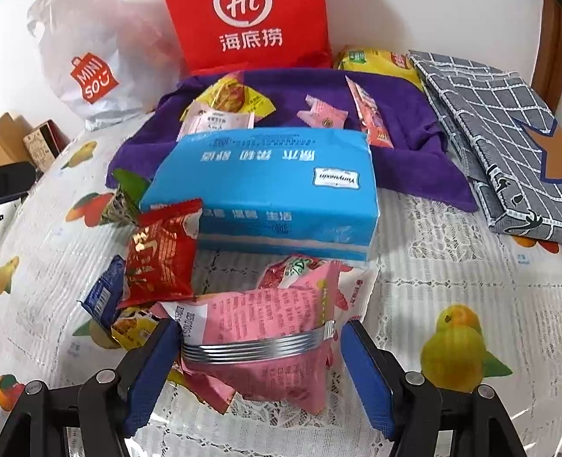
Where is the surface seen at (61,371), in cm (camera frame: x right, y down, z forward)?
(-17.4, 11.1, 13.8)

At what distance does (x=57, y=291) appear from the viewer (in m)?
0.189

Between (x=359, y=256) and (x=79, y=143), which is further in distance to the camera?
(x=79, y=143)

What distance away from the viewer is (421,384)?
6.5 centimetres

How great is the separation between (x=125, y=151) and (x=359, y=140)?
0.241 metres

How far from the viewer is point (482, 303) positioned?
0.151 m

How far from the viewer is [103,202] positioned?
26.1 centimetres

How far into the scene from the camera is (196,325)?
0.111m

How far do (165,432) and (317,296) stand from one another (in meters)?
0.125

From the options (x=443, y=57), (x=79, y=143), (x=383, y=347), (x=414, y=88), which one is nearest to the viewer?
(x=383, y=347)

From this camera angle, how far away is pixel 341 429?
11.4 centimetres

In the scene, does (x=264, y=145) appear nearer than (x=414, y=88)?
Yes

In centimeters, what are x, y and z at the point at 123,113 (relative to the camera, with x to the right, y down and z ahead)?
(-27.6, -21.6, 39.5)

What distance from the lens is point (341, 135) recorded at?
0.181 metres

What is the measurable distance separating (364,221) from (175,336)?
0.112 meters

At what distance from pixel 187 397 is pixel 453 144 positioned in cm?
35.0

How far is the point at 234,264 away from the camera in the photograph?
0.193 metres

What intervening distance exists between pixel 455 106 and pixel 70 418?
1.201ft

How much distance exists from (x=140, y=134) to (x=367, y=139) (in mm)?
249

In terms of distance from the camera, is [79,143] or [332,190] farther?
[79,143]

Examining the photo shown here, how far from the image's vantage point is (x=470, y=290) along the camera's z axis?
159mm

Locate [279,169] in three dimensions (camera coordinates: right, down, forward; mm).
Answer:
(-1, -37, 163)

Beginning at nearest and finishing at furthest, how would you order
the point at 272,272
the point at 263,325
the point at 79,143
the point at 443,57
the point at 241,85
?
the point at 263,325 < the point at 272,272 < the point at 241,85 < the point at 443,57 < the point at 79,143
